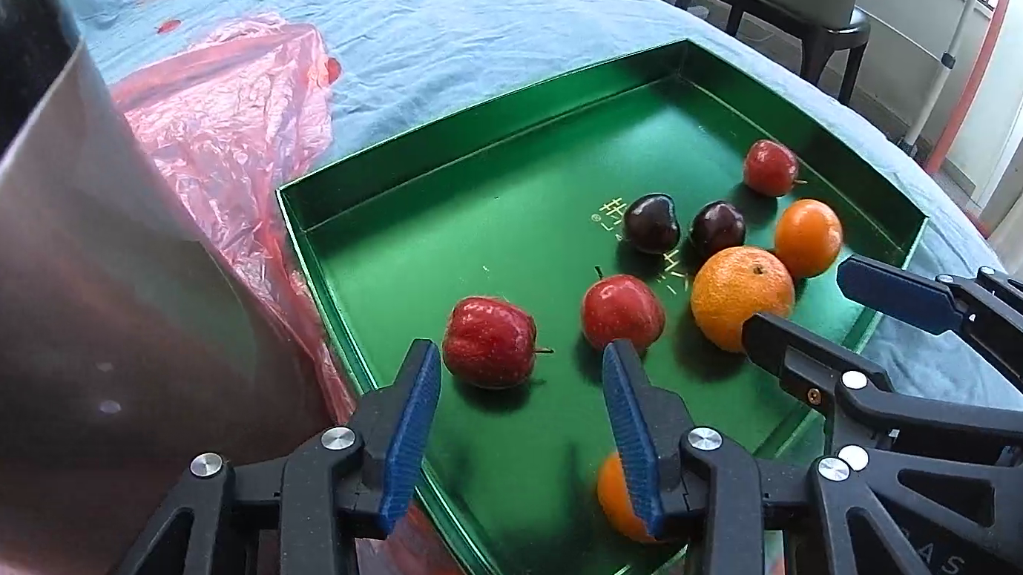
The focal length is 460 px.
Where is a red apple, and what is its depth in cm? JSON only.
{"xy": [489, 343], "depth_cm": 15.7}
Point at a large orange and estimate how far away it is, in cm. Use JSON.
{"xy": [742, 298], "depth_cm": 16.0}
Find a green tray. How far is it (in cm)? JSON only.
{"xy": [486, 150], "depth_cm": 26.3}
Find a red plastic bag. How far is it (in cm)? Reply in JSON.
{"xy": [219, 150], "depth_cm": 24.0}
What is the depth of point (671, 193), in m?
0.24
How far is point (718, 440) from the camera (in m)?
0.07
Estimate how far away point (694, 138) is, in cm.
27.7
